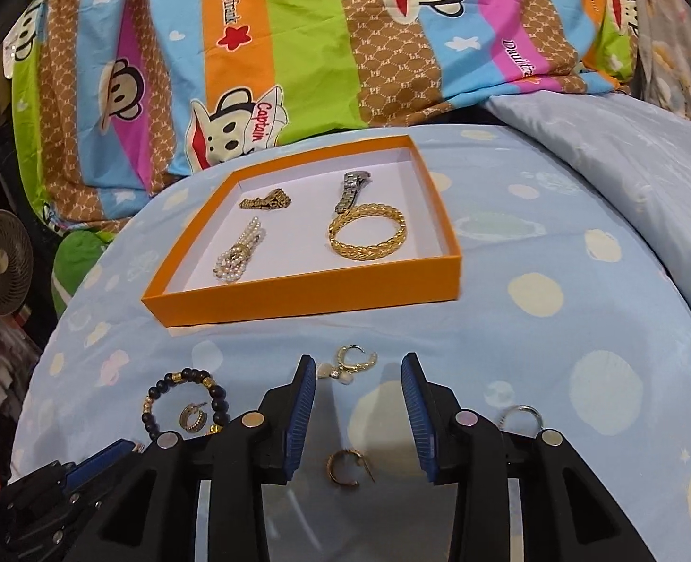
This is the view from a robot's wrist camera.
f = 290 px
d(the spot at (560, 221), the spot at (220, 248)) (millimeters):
291
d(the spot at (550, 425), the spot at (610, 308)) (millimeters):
88
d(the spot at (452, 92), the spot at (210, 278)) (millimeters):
455
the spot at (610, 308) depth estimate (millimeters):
121
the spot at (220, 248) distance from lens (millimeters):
250
